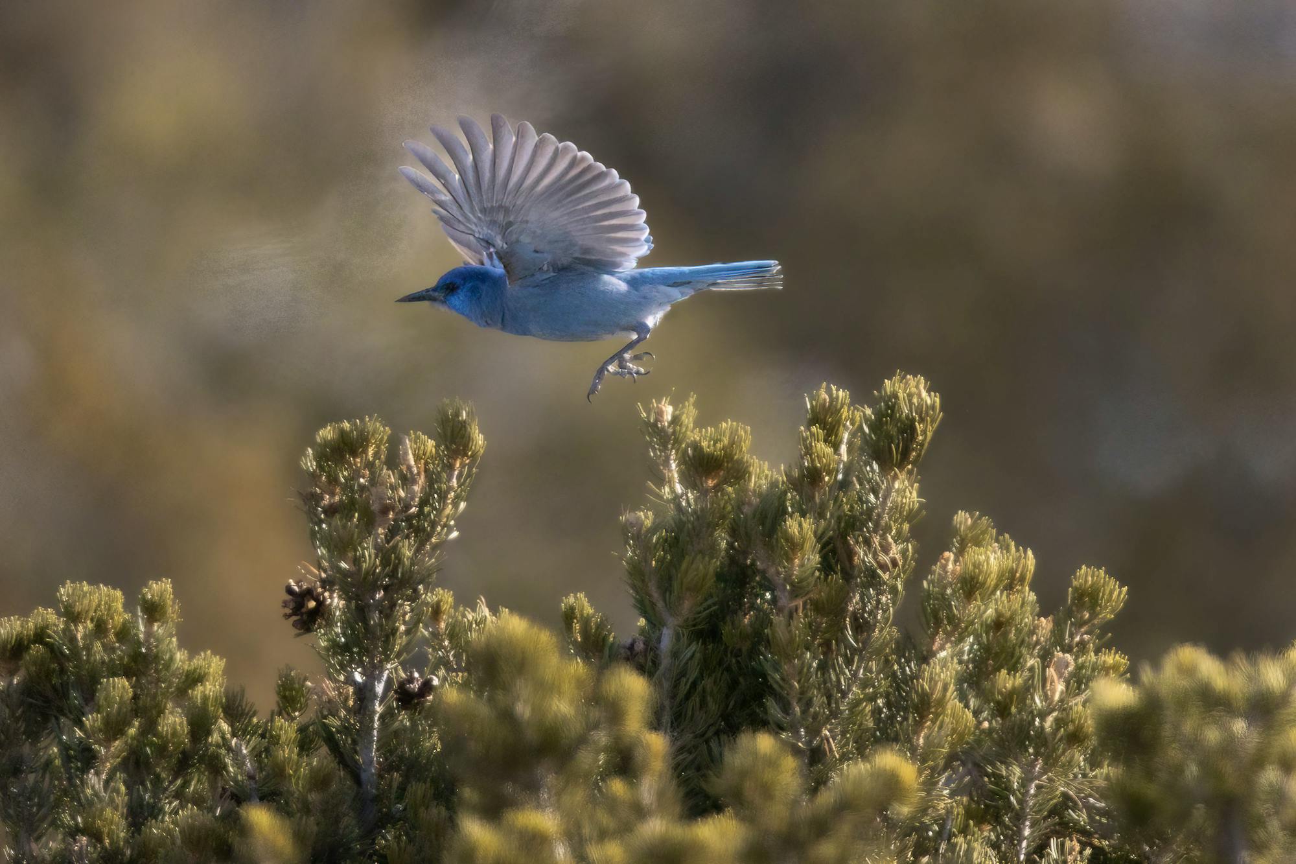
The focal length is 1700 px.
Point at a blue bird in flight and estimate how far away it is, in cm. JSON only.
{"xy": [555, 244], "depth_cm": 115.3}
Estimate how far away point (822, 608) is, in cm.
81.3
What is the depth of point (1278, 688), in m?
0.717
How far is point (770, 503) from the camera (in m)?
0.824
